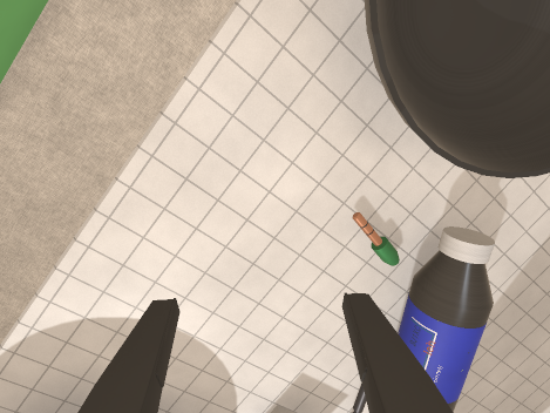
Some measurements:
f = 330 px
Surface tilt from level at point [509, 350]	0°
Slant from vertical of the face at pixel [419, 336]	21°
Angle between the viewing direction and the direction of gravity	23°
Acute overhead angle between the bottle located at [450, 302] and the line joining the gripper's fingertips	83°
